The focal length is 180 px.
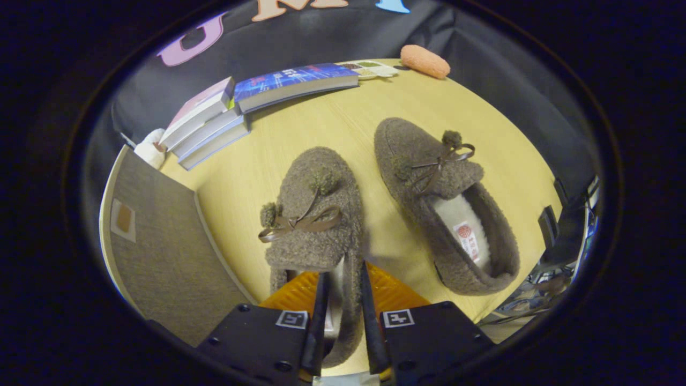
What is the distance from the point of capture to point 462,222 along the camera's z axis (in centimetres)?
14.8

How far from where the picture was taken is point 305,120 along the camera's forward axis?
10.53 inches

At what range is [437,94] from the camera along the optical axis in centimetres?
29.8

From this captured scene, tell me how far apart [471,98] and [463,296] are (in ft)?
1.654

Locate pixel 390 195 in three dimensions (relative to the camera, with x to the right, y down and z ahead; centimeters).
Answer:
(4.7, -0.6, 18.7)

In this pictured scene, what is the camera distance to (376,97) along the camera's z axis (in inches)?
11.36

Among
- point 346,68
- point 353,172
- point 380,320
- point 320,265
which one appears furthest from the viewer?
point 346,68

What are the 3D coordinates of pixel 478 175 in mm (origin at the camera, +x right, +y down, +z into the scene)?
(105, -23, 112)

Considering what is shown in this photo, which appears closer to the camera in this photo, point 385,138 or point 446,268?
point 446,268

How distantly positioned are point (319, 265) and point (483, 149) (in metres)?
0.306

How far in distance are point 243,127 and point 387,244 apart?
0.314 meters

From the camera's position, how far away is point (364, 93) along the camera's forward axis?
0.982ft

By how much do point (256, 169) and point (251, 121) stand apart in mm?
164

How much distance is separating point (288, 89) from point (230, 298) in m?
0.372

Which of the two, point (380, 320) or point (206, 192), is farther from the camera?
point (206, 192)

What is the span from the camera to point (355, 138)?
0.769ft

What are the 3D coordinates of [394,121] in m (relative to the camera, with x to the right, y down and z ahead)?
(0.052, -0.100, 0.172)

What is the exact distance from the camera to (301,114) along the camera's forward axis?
10.94 inches

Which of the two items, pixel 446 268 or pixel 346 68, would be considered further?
pixel 346 68

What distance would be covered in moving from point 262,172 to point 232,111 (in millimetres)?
159

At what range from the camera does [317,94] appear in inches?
12.29

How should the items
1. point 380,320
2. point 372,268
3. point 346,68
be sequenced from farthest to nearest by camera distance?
point 346,68, point 372,268, point 380,320

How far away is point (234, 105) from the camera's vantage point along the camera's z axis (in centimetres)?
21.9
